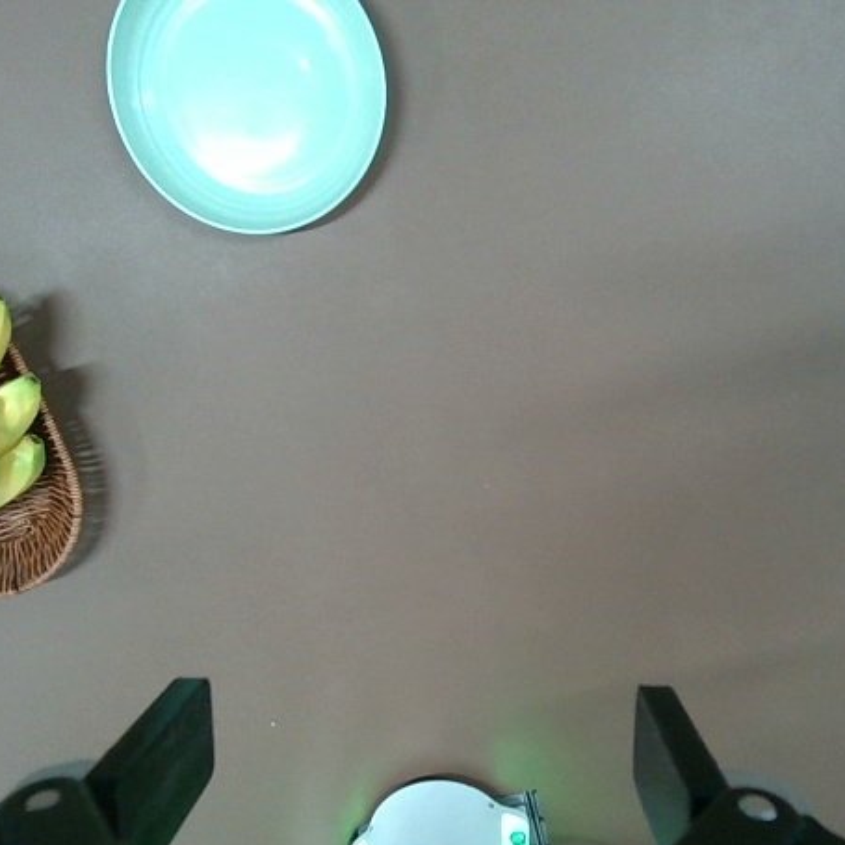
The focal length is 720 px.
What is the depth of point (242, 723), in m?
0.704
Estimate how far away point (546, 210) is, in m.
0.562
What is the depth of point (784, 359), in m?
0.603
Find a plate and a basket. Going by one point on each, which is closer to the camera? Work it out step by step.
Plate: pixel (247, 103), depth ≈ 53.1 cm
Basket: pixel (4, 552), depth ≈ 63.2 cm
Compare the depths: 53.1 < 63.2
Closer: plate
